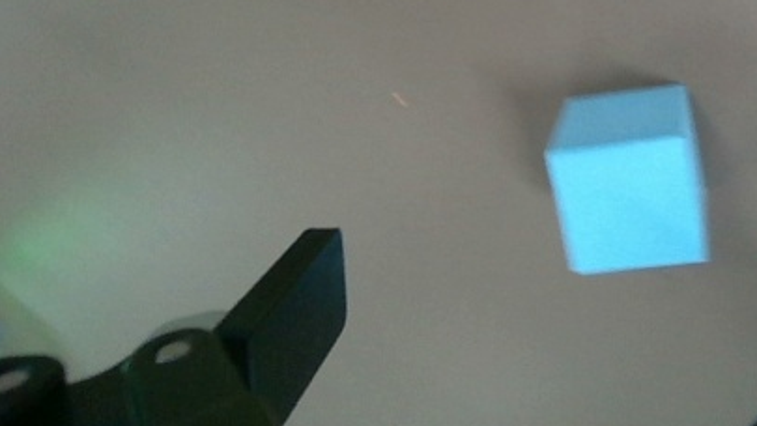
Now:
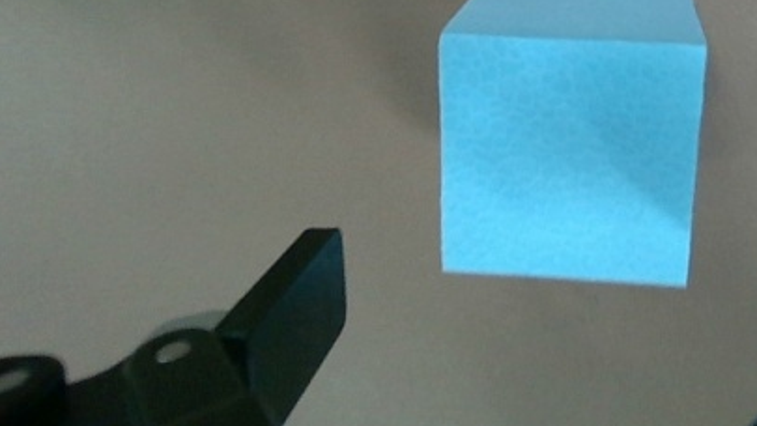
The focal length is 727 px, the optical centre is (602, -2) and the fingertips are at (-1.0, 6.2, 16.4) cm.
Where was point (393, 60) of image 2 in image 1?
[519, 153]
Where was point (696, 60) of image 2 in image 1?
[678, 144]
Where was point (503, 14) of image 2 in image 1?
[578, 130]
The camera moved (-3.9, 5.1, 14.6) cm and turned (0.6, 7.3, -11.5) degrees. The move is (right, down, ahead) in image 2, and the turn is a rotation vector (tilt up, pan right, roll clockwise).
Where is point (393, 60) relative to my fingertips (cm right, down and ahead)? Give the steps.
Same point in image 1: (519, 153)
Lens distortion: small
With the camera's turn undone = (519, 153) rotated by (-0.6, -7.3, 11.5) degrees = (392, 135)
Disparity in y = 135 − 60 = 75 px
Pixels from centre = 135 − (-2) = 137 px
Depth = (focal length × move down − pixels from centre × move ahead) ÷ disparity = (727 × 5.1 − 137 × 14.6) ÷ 75 = (3707.7 − 2000.2) ÷ 75 = 1707.5 ÷ 75 = 22.8 cm
Right of the camera = (x − centre x) × depth ÷ focal length = (393 − 602) × 22.8 ÷ 727 = -6.6 cm
Down from the camera = (y − centre y) × depth ÷ focal length = (60 − (-2)) × 22.8 ÷ 727 = 1.9 cm
Offset = (right, down, depth) − fingertips = (-6.6, 1.9, 22.8) − (-1.0, 6.2, 16.4) = (-5.6, -4.3, 6.4) cm
Between the fingers? no
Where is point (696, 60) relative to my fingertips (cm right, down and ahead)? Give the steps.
Same point in image 1: (678, 144)
Lens distortion: small
With the camera's turn undone = (678, 144) rotated by (-0.6, -7.3, 11.5) degrees = (554, 154)
Disparity in x = 554 − 696 = -142 px
Pixels from centre = 554 − 602 = -48 px
Depth = (focal length × move right − pixels from centre × move ahead) ÷ disparity = (727 × (-3.9) − (-48) × 14.6) ÷ (-142) = (-2835.3 − (-700.8)) ÷ (-142) = -2134.5 ÷ (-142) = 15.0 cm
Right of the camera = (x − centre x) × depth ÷ focal length = (696 − 602) × 15.0 ÷ 727 = 1.9 cm
Down from the camera = (y − centre y) × depth ÷ focal length = (60 − (-2)) × 15.0 ÷ 727 = 1.3 cm
Offset = (right, down, depth) − fingertips = (1.9, 1.3, 15.0) − (-1.0, 6.2, 16.4) = (2.9, -4.9, -1.4) cm
Between the fingers? no
